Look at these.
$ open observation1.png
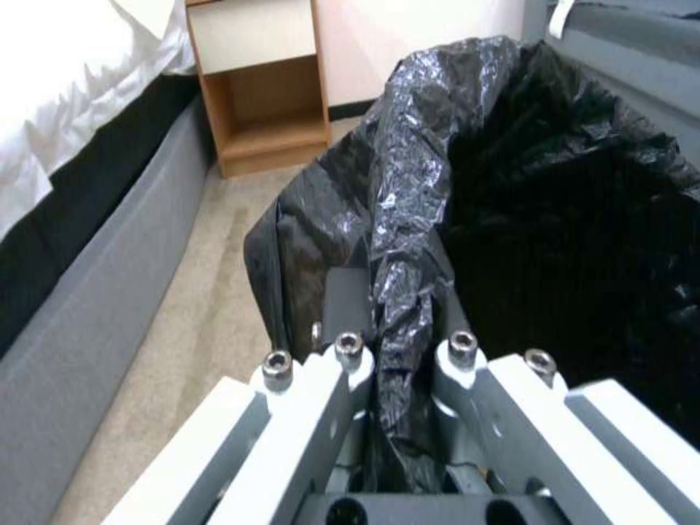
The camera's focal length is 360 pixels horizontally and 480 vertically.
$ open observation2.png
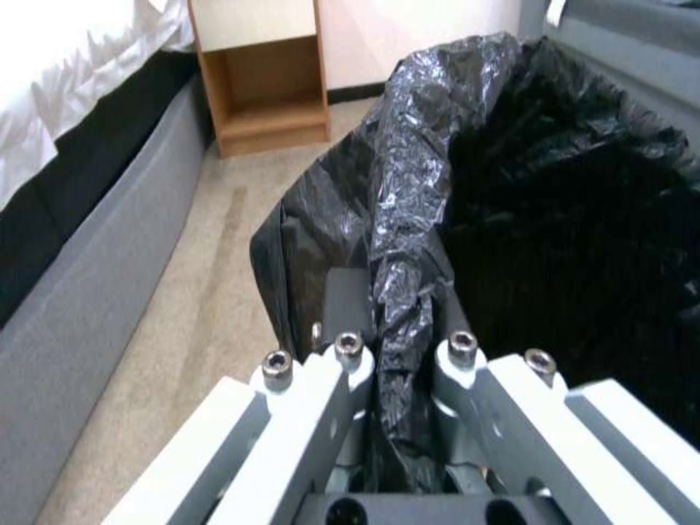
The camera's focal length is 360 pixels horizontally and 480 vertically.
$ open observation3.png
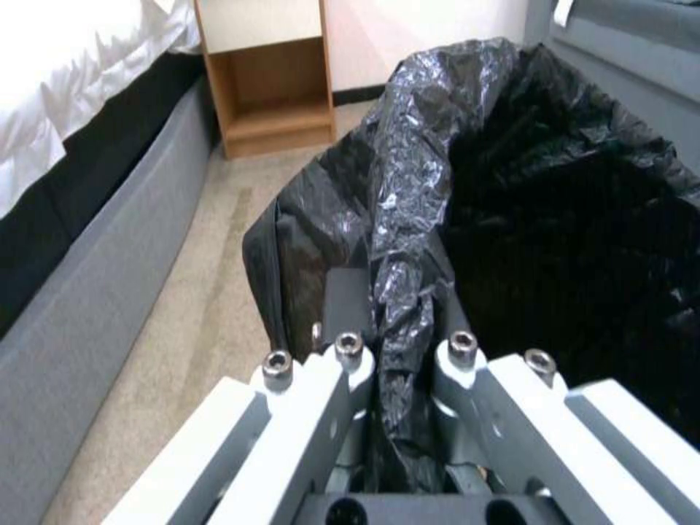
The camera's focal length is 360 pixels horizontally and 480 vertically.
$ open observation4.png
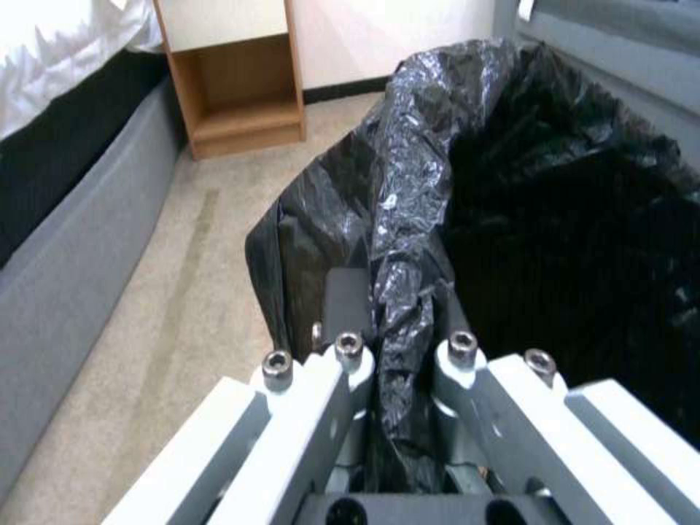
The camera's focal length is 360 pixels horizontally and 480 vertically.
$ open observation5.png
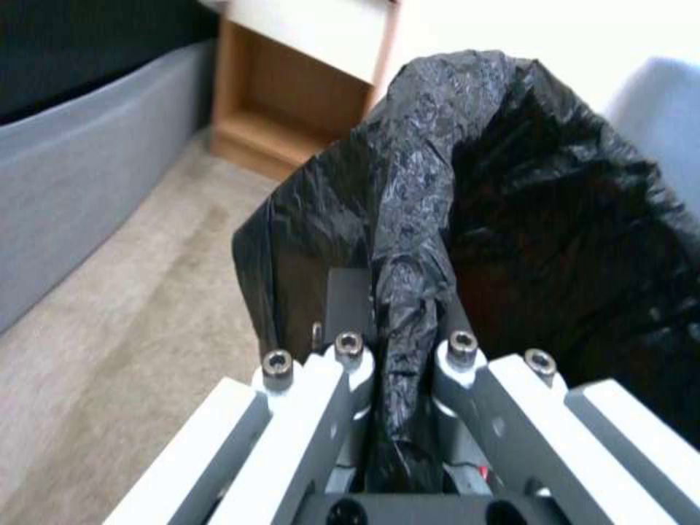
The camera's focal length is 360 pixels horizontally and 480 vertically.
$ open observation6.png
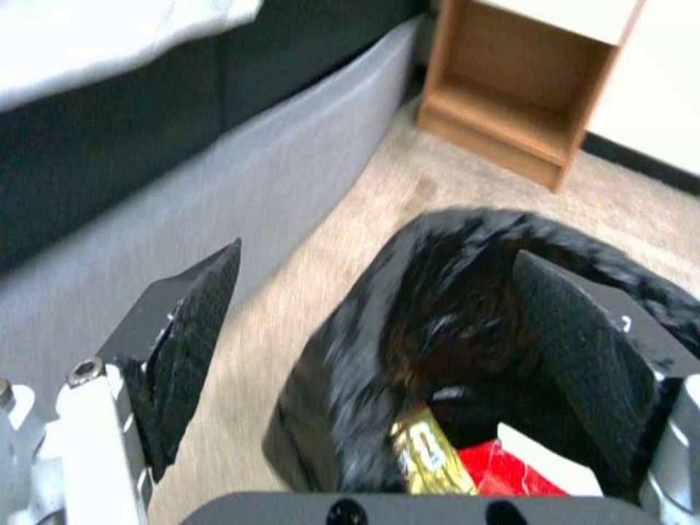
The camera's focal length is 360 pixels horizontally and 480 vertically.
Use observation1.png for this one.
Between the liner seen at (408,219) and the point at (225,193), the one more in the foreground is the liner seen at (408,219).
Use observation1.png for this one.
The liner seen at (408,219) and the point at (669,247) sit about 0.17 meters from each other.
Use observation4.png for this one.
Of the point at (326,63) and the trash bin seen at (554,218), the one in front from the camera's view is the trash bin seen at (554,218).
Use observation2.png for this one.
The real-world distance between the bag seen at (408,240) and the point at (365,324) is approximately 0.02 meters.
